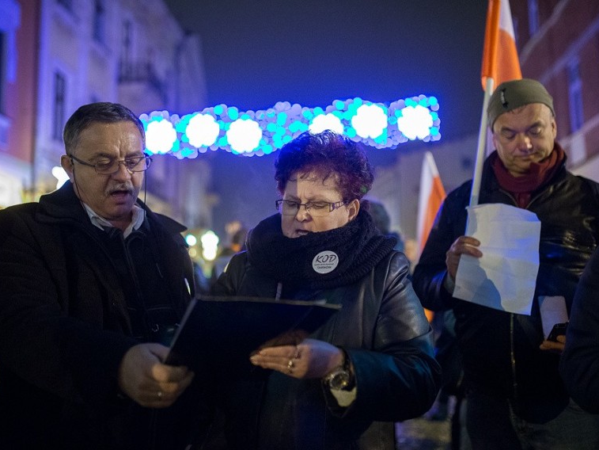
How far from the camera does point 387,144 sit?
12.1m

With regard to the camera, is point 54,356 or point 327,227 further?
point 327,227

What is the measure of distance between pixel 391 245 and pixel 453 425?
5.84 ft

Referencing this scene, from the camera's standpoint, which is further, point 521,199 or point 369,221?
point 521,199

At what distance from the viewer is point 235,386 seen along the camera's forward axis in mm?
2071

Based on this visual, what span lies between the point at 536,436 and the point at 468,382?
0.38 meters

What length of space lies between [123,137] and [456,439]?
2.43m

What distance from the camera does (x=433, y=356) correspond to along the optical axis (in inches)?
80.9

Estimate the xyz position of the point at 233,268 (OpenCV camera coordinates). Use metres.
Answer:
(-0.26, 0.17, 2.35)

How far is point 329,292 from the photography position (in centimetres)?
210

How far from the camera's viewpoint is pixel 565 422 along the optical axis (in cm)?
254

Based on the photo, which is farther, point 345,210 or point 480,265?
point 480,265

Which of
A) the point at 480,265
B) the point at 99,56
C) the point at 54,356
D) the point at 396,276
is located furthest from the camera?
the point at 99,56

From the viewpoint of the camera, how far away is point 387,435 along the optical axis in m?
2.06

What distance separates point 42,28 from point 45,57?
0.71 m

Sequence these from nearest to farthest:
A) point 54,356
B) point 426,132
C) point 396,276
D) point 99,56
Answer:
point 54,356 → point 396,276 → point 426,132 → point 99,56

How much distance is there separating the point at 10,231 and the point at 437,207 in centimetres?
586

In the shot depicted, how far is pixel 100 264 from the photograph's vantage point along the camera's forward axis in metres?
2.11

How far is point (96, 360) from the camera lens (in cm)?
169

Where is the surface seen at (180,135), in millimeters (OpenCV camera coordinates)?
(-2918, -2207, 14518)

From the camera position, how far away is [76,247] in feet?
6.84

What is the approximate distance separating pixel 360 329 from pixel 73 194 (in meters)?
1.22

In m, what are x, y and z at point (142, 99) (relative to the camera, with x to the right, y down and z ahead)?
(-5.91, -4.70, 22.14)
